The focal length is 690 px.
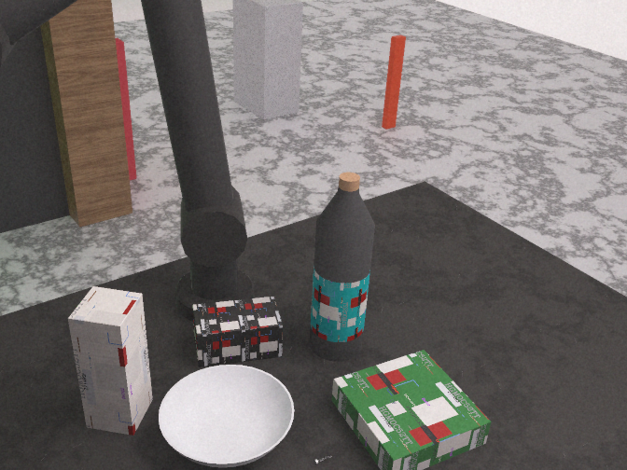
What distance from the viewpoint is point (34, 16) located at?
0.858 metres

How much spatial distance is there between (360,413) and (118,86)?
1.962 metres

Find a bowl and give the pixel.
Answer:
[226,415]

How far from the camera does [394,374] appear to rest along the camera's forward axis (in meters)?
1.034

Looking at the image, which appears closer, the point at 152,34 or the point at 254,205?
the point at 152,34

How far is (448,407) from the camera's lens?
98.0cm

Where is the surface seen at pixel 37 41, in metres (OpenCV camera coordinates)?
(-0.962, -0.676, 2.444)

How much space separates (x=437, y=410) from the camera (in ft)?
3.195

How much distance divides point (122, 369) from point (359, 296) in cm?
36.4

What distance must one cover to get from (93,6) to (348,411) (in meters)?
1.916

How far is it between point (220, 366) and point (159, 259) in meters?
1.620

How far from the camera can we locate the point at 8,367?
1074 mm

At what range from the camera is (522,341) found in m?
1.183

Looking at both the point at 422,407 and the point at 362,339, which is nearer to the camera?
the point at 422,407

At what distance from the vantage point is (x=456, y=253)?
1.416m

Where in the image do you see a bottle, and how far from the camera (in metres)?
(341, 273), 1.029 metres

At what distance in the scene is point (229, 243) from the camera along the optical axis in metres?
1.113

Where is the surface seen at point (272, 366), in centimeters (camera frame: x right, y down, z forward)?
(-6.4, 20.8, 110.3)

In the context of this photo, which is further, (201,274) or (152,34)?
(201,274)

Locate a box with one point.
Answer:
(237, 331)
